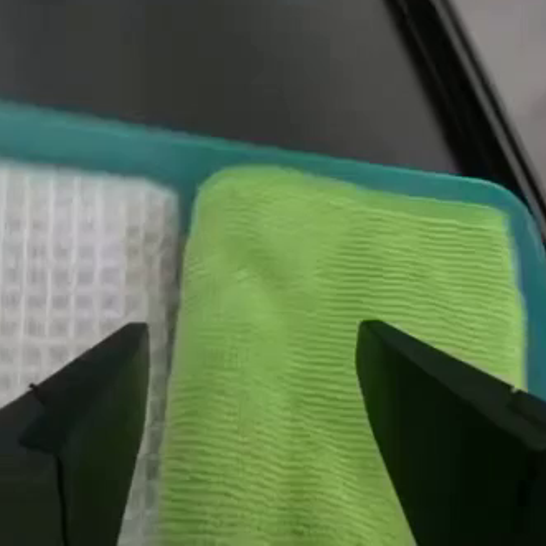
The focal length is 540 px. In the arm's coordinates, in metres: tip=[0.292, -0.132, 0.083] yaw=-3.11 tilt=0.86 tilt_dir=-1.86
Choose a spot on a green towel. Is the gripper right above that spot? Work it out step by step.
Green towel: pixel (320, 254)
Going straight down, the gripper lands at: (196, 380)
Offset right in the picture ≈ 0.037 m
Offset up in the picture ≈ 0.039 m
Picture right, in the arm's axes = (cos(yaw), sin(yaw)) = (cos(-3.11), sin(-3.11)) = (-1.000, -0.032)
Picture up, in the arm's axes = (-sin(yaw), cos(yaw)) = (0.032, -1.000)
Move = offset right × picture right + offset up × picture up = 0.037 × (-1.000, -0.032) + 0.039 × (0.032, -1.000) = (-0.036, -0.040) m
New position = tip + move = (0.292, -0.132) + (-0.036, -0.040) = (0.256, -0.172) m
Distance to move = √((-0.036)² + (-0.040)²) = 0.054 m
Lined up (within 0.02 m)? 0.054 ≥ 0.02, so no
